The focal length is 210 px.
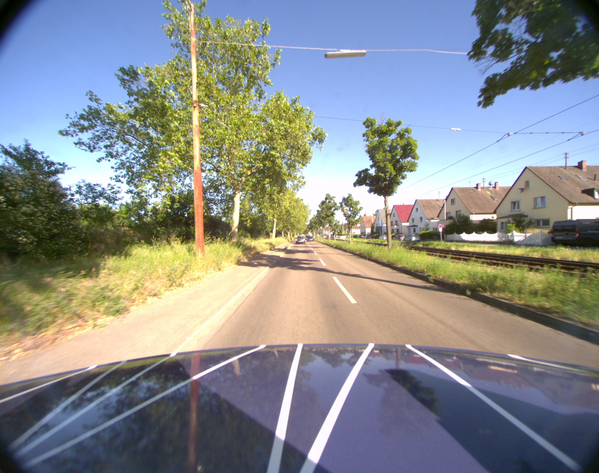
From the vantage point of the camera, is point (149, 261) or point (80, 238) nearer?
point (149, 261)

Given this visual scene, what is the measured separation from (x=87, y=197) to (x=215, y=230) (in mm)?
12738

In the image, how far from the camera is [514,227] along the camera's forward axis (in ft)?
81.6

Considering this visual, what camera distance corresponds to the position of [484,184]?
136 ft

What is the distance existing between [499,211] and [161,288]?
44.2m

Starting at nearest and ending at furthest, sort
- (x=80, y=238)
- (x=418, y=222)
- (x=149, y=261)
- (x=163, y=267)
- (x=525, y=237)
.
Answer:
(x=163, y=267)
(x=149, y=261)
(x=80, y=238)
(x=525, y=237)
(x=418, y=222)

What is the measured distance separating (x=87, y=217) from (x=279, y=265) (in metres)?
11.4

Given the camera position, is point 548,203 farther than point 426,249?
Yes

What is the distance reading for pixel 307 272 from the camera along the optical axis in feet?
30.6

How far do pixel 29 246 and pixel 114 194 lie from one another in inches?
157

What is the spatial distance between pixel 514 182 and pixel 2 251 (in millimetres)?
47312

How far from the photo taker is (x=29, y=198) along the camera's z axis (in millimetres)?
8431

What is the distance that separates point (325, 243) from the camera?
1421 inches

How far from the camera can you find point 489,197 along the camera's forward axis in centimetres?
3989

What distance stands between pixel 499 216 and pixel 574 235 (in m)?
14.9

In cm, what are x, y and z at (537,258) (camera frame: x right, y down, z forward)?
(1325, 107, 1178)

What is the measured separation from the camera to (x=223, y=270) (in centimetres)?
915

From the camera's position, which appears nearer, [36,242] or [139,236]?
[36,242]

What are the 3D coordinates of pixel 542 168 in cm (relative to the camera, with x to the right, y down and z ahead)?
(3226, -936, 2804)

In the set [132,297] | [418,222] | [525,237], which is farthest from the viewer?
[418,222]

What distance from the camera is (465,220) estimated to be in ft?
113

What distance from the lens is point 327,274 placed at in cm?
890

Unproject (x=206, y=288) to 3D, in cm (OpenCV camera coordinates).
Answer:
(-290, 151, 643)
